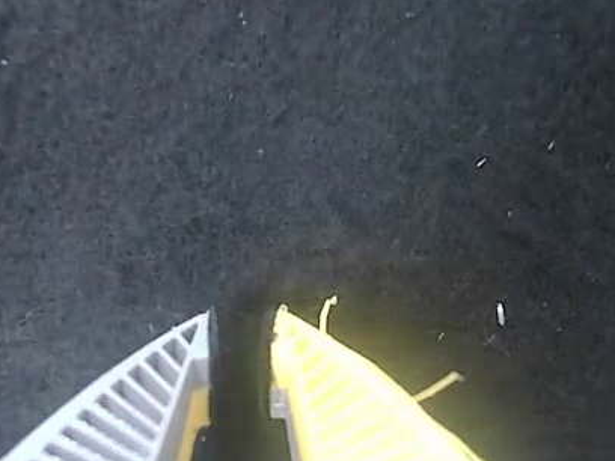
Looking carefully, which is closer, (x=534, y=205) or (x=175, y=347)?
(x=175, y=347)

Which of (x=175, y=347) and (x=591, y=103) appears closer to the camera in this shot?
(x=175, y=347)

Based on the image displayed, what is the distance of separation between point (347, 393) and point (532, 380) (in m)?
0.06

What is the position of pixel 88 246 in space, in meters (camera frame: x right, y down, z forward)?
(-0.043, 0.003, 0.133)

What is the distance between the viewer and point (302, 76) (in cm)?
14.0

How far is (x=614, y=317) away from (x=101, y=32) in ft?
0.39

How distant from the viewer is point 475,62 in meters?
0.14

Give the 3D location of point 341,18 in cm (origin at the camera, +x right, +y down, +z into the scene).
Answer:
(0.7, -4.4, 14.2)

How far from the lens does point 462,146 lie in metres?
0.14

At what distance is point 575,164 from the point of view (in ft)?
0.47

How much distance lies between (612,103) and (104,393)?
0.380 feet

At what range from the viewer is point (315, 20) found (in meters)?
0.14

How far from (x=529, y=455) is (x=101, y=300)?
9.0 cm

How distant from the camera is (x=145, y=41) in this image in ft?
0.45

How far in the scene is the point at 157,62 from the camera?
0.14 metres

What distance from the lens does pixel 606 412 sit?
14.0 centimetres

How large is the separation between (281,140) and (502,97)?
1.85 inches

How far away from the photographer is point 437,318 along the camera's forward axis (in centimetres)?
13.9

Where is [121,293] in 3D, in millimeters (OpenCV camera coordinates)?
(-36, 12, 133)
